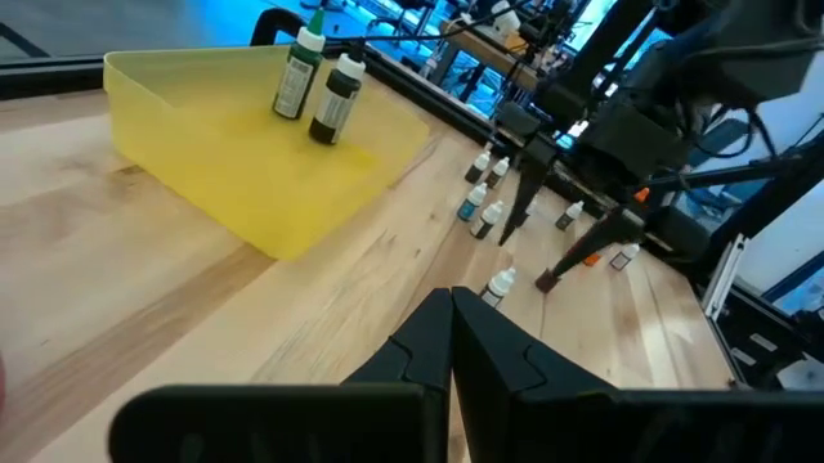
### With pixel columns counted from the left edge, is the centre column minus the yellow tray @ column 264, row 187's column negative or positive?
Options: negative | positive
positive

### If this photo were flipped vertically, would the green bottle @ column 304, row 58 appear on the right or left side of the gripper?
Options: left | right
left

